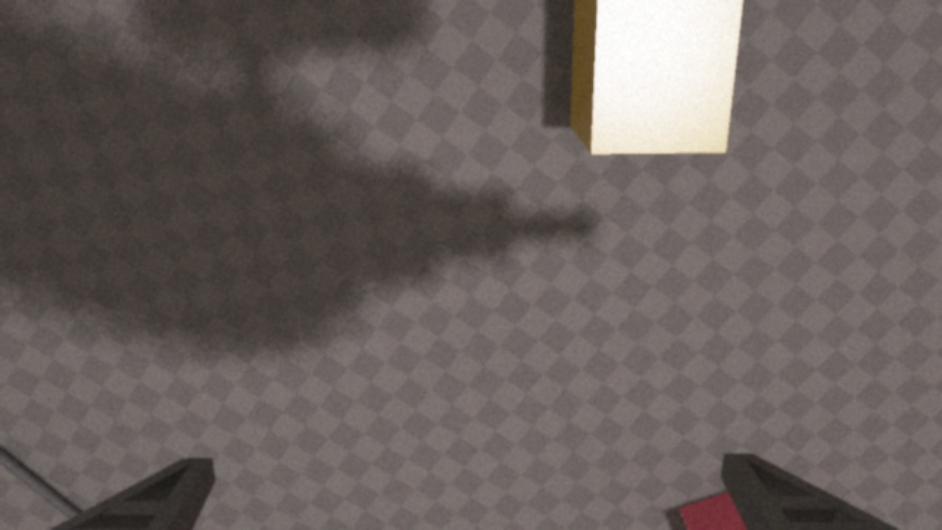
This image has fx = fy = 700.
Prompt: The block near 654,74 sits on which side of the fingers, left or right?
Response: right

Prompt: left or right for the point at 127,217
Response: left

Prompt: In this camera frame, is the point at 118,53 above or below where the gripper is pointing, i.e. should it move up or down?
Response: up

Prompt: In the wrist cam view, is the block near 654,74 up or down from where the gripper points, and by how much? No need to be exact.
Response: 48 mm up

